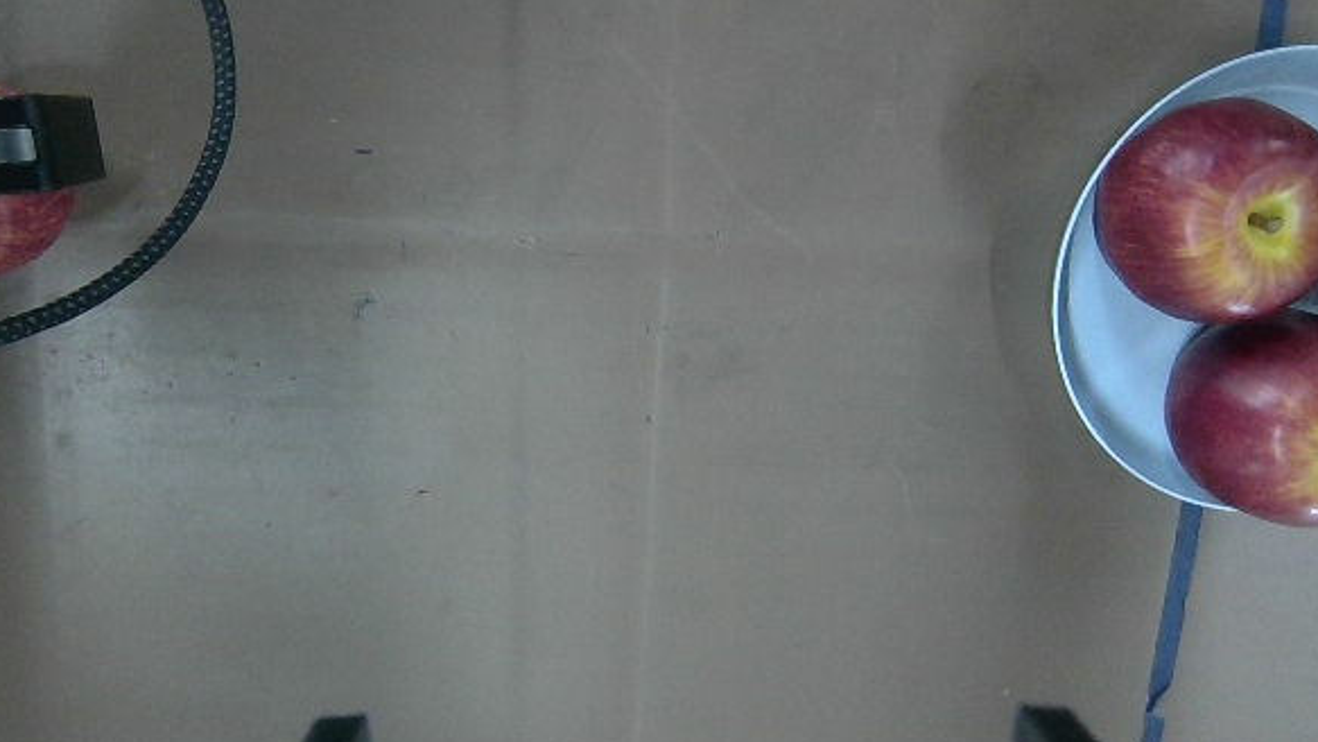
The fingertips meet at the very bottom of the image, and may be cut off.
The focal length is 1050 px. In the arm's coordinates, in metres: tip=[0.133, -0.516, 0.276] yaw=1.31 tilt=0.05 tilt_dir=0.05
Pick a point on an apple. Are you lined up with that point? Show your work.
Apple: pixel (1215, 197)
Spot straight below the gripper: (632, 398)
Offset right in the image ~ 0.195 m
Offset up in the image ~ 0.078 m
Image right, in the arm's axes = (cos(yaw), sin(yaw)) = (cos(1.31), sin(1.31)) = (0.258, 0.966)
Image up, in the arm's axes = (-sin(yaw), cos(yaw)) = (-0.966, 0.258)
Move = offset right * image right + offset up * image up = 0.195 * (0.258, 0.966) + 0.078 * (-0.966, 0.258) = (-0.025, 0.208) m
Goal = tip + move = (0.133, -0.516) + (-0.025, 0.208) = (0.108, -0.308) m
Distance to move = sqrt((-0.025)**2 + 0.208**2) = 0.209 m
Lined up (within 0.02 m)? 0.209 >= 0.02, so no
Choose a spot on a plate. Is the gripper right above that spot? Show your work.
Plate: pixel (1117, 347)
Spot straight below the gripper: (632, 398)
Offset right in the image ~ 0.198 m
Offset up in the image ~ 0.018 m
Image right, in the arm's axes = (cos(yaw), sin(yaw)) = (cos(1.31), sin(1.31)) = (0.258, 0.966)
Image up, in the arm's axes = (-sin(yaw), cos(yaw)) = (-0.966, 0.258)
Move = offset right * image right + offset up * image up = 0.198 * (0.258, 0.966) + 0.018 * (-0.966, 0.258) = (0.034, 0.196) m
Goal = tip + move = (0.133, -0.516) + (0.034, 0.196) = (0.167, -0.320) m
Distance to move = sqrt(0.034**2 + 0.196**2) = 0.199 m
Lined up (within 0.02 m)? 0.199 >= 0.02, so no
